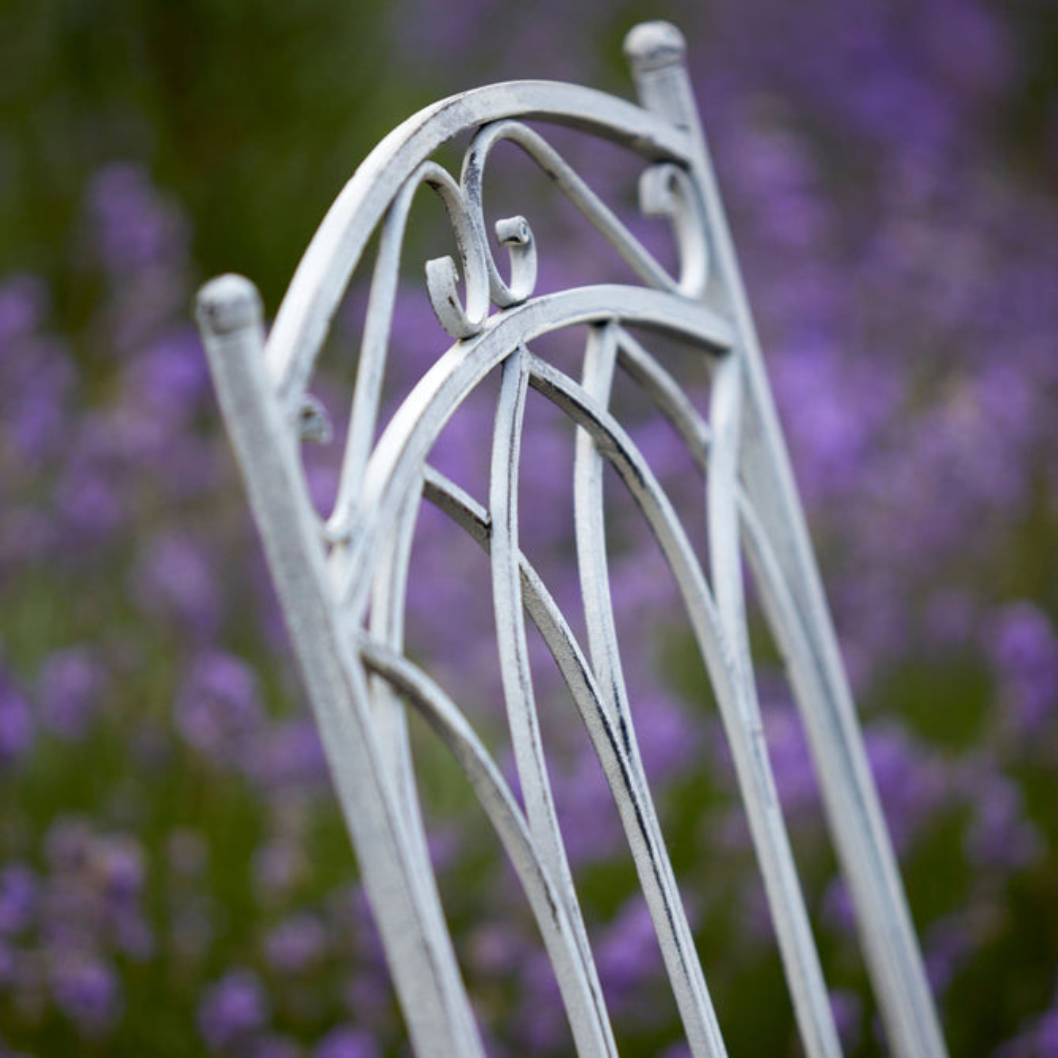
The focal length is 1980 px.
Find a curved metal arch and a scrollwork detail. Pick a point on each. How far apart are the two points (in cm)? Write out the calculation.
Curved metal arch: at (392, 173), depth ≈ 83.4 cm
Scrollwork detail: at (446, 265), depth ≈ 84.0 cm
Difference across the image ≈ 4.4 cm
Depth difference = 84.0 - 83.4 = 0.6 cm
Total distance = √(difference across the image² + depth difference²) = √(4.4² + 0.6²) = 4.4 cm
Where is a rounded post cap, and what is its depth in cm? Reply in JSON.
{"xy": [229, 305], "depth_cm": 73.0}
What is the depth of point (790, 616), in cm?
112.2
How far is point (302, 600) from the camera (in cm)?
75.5
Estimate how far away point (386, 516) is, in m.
0.811
